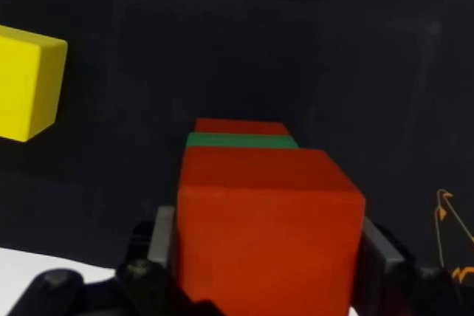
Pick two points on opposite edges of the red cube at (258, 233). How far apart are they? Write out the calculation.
Actual span ≈ 5.2 cm
Edges: (176, 221), (359, 249)
Span in the image = √((359 - 176)² + (249 - 221)²) = 185 px
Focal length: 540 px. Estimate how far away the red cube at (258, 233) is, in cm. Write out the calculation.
Depth = focal length · actual span / span in the image = 540 · 5.2 / 185 = 15.2 cm
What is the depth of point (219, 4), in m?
0.291
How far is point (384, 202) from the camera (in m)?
0.317
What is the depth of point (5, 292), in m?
0.360
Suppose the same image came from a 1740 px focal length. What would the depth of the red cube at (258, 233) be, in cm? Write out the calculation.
Depth = focal length · actual span / span in the image = 1740 · 5.2 / 185 = 48.9 cm
